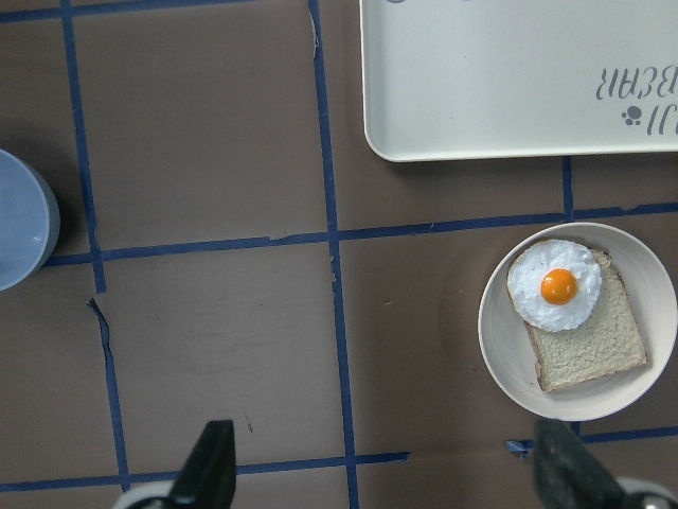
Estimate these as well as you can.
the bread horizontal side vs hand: Right.
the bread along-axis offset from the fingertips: 12.8 inches.
